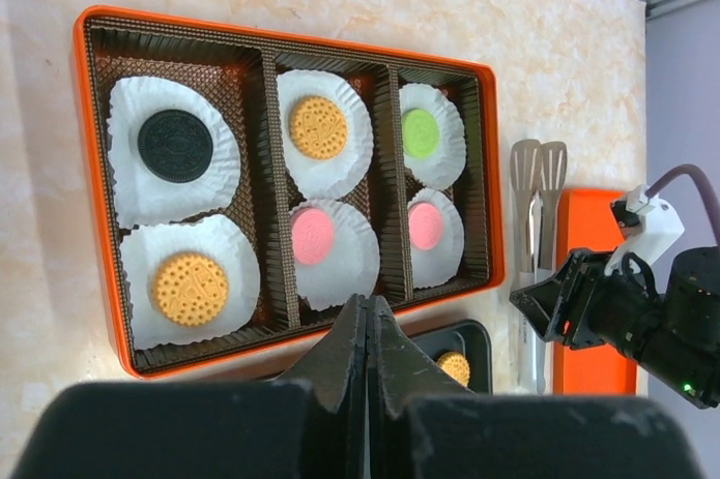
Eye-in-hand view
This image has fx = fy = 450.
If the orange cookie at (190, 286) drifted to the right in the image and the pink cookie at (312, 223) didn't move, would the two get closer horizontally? Yes
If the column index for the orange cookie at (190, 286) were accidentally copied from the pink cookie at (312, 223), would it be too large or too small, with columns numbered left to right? Too large
